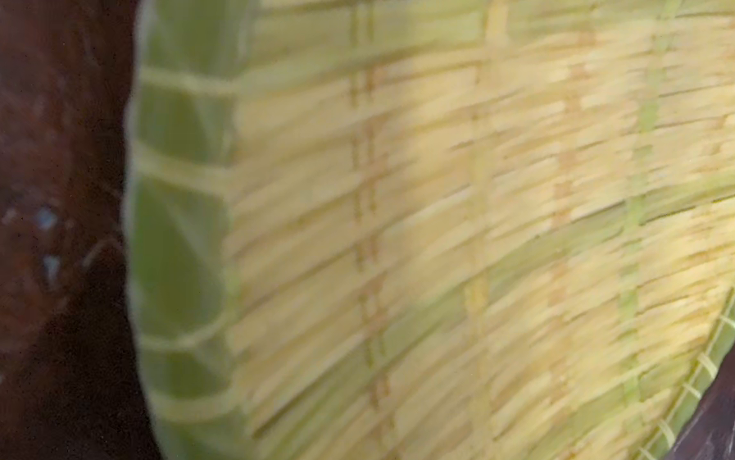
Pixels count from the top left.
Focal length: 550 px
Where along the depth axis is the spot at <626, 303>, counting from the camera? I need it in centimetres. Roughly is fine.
approximately 13 centimetres
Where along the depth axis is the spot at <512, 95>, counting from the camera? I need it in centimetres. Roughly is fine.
approximately 9 centimetres
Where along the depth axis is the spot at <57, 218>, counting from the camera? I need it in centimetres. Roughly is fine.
approximately 6 centimetres
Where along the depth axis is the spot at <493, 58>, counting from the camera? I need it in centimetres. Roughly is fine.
approximately 9 centimetres
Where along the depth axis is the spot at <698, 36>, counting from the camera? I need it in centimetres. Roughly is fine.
approximately 12 centimetres
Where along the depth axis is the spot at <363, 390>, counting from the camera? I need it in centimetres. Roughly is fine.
approximately 9 centimetres
